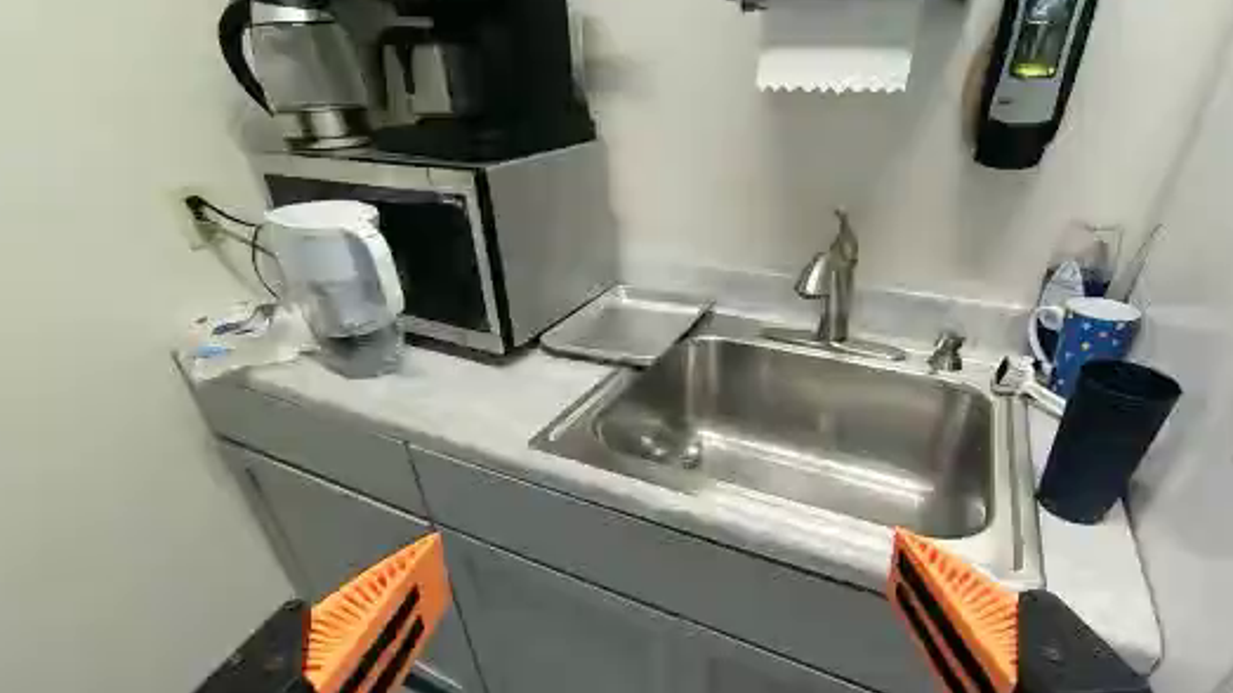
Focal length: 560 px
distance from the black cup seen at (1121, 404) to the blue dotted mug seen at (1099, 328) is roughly 11.1 inches
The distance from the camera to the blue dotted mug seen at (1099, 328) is 29.2 inches.
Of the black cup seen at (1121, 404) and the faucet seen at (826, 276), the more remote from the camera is the faucet.
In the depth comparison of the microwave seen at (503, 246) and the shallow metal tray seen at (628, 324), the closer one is the microwave.
